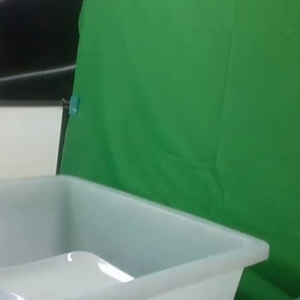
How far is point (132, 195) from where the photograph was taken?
92.9 cm

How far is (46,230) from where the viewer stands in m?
0.97

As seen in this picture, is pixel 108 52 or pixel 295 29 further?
pixel 108 52

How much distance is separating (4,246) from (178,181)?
284 millimetres

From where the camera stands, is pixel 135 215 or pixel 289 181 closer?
pixel 289 181

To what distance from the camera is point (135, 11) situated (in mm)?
947

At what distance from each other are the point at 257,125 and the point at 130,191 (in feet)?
0.83

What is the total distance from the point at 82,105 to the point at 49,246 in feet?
0.80

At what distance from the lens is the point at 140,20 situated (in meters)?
0.94

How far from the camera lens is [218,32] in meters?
0.85

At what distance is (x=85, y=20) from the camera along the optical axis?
1.02 metres

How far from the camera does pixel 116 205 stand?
0.92 meters

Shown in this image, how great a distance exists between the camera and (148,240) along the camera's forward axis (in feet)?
2.88

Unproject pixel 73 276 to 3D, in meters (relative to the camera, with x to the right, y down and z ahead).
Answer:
(-0.104, 0.173, 0.821)

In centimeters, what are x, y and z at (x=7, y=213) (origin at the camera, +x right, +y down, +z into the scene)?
(-21.6, 9.7, 91.3)

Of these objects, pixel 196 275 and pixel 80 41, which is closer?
pixel 196 275

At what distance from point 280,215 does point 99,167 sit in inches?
13.33
